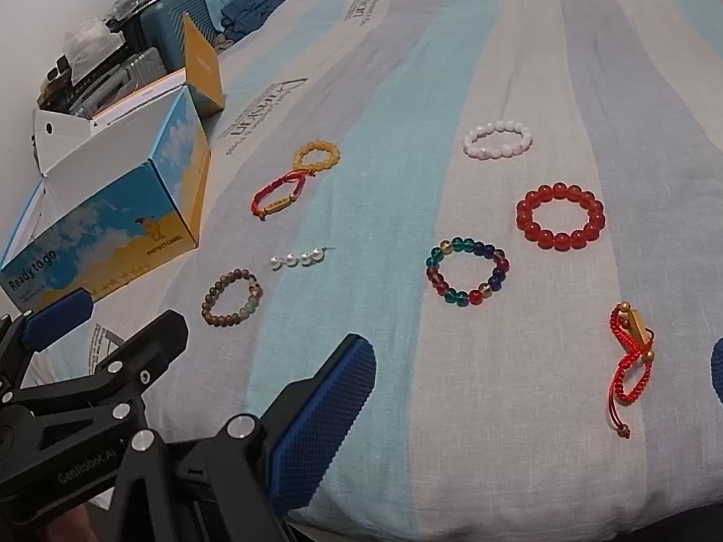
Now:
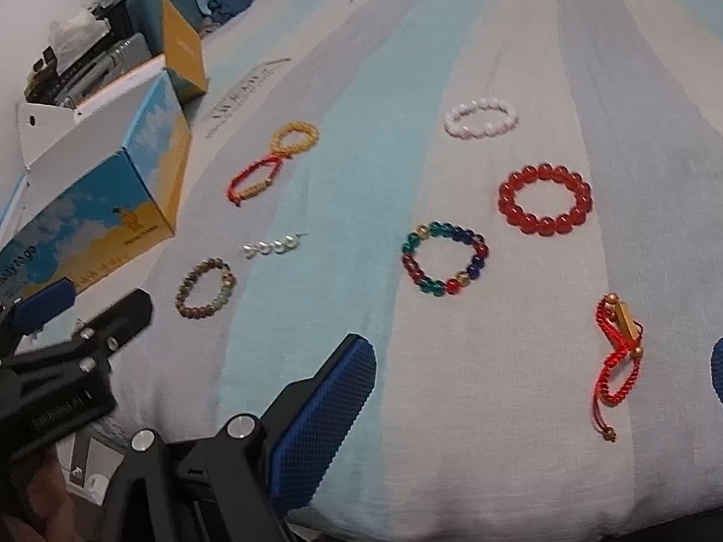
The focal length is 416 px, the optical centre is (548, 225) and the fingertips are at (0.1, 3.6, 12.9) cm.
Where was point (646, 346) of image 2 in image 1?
[655, 350]
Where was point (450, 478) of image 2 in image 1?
[473, 476]
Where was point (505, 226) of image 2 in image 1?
[523, 241]
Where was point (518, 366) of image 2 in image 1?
[537, 370]
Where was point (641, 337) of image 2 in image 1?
[652, 342]
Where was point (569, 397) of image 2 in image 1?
[584, 398]
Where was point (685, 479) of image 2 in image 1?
[693, 474]
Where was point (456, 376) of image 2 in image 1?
[479, 380]
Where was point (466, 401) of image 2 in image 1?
[489, 403]
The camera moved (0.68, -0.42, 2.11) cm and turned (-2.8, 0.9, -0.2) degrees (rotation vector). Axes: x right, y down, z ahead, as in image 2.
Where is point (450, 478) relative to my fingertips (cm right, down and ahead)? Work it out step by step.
Same point in image 1: (473, 476)
Lens distortion: too large to triangulate
Depth ≈ 19.7 cm
Right of the camera ≈ -5.5 cm
Down from the camera ≈ 14.2 cm
From the fingertips = (right, down, depth) − fingertips = (-5.5, 14.2, 19.7) − (0.1, 3.6, 12.9) = (-5.6, 10.6, 6.8) cm
Between the fingers? no
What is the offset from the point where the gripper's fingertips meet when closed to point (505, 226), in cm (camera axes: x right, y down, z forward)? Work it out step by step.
Same point in image 1: (523, 241)
Lens distortion: small
Without the rotation = (523, 241) rotated by (2.8, -0.9, 0.2) degrees = (516, 221)
Shift in x = 516 − 505 = 11 px
Pixels from centre = 516 − 548 = -32 px
Depth = (focal length × move right − pixels from centre × move ahead) / shift = (416 × 0.68 − (-32) × 2.11) / 11 = (282.88 − (-67.52)) / 11 = 350.4 / 11 = 31.9 cm
Right of the camera = (x − centre x) × depth / focal length = (505 − 548) × 31.9 / 416 = -3.3 cm
Down from the camera = (y − centre y) × depth / focal length = (226 − 225) × 31.9 / 416 = 0.1 cm
From the fingertips = (right, down, depth) − fingertips = (-3.3, 0.1, 31.9) − (0.1, 3.6, 12.9) = (-3.4, -3.5, 19.0) cm
Between the fingers? no
